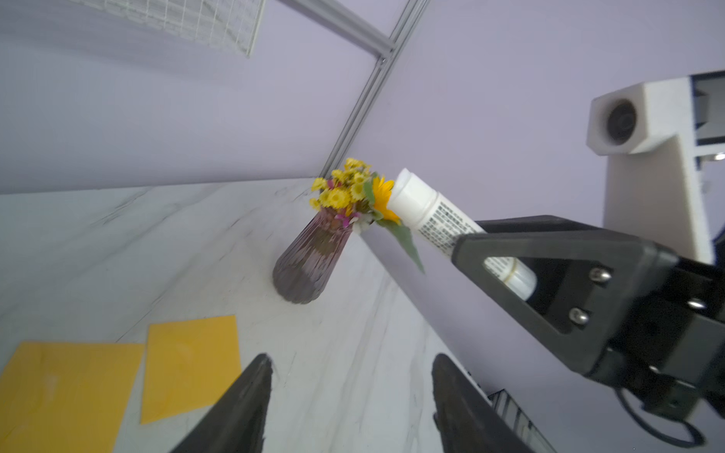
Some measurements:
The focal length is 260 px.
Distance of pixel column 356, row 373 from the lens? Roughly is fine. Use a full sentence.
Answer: Pixel column 356, row 373 has a depth from the camera of 46 cm.
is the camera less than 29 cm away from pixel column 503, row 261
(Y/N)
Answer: Y
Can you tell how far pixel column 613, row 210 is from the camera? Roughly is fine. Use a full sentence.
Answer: The estimated depth of pixel column 613, row 210 from the camera is 15 cm.
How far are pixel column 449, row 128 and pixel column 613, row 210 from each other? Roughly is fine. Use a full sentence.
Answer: Between pixel column 449, row 128 and pixel column 613, row 210, the distance is 51 cm.
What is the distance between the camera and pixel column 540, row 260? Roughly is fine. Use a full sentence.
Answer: Relative to the camera, pixel column 540, row 260 sits at a depth of 15 cm.
